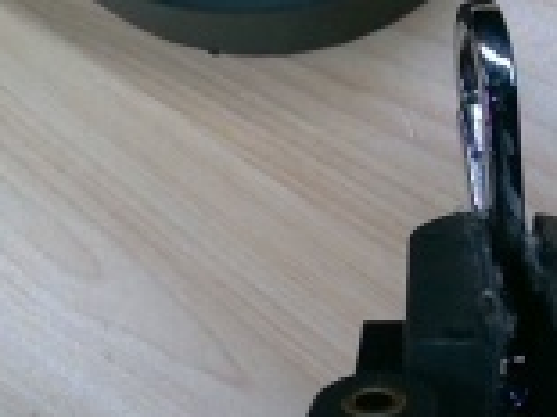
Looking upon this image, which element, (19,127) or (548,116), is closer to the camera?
(548,116)

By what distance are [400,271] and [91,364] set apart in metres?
0.085

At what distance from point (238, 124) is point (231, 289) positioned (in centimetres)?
4.5

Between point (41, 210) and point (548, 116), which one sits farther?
point (41, 210)

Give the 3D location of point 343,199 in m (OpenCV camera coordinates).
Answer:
(0.018, -0.002, 0.212)

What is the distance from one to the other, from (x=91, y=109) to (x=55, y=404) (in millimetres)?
80

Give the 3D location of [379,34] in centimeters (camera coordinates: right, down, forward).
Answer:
(2.8, -4.8, 21.8)

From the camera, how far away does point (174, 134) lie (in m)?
0.224

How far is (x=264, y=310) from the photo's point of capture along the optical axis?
0.211 m

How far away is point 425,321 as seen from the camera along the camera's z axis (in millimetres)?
80

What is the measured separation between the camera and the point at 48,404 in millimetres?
219

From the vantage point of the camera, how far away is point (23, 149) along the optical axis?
0.232 meters

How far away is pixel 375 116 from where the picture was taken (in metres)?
0.214

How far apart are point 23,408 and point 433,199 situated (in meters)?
0.121

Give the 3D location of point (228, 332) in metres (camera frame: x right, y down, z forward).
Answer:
(-0.012, 0.033, 0.212)

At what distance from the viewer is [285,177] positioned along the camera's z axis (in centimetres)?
21.6

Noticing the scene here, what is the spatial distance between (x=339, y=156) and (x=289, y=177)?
15mm

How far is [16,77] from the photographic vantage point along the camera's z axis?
0.772 feet

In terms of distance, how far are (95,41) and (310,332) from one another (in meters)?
0.100

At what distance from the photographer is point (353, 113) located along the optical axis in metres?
0.215
